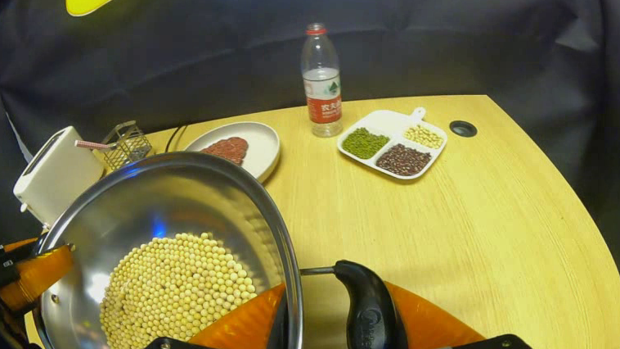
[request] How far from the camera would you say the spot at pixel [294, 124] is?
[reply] ~21.2in
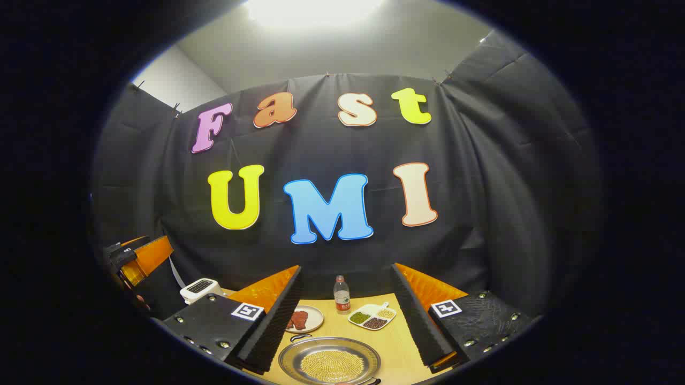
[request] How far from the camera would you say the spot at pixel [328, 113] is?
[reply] ~29.9in
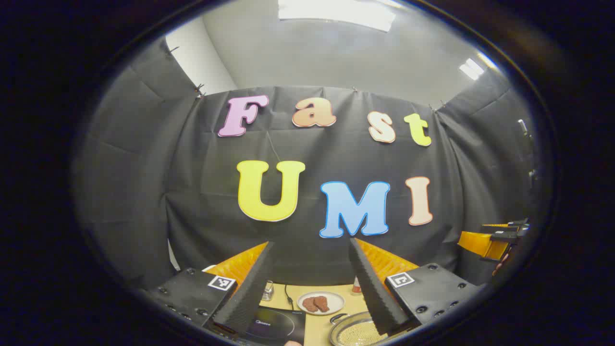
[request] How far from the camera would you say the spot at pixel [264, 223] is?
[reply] ~27.2in
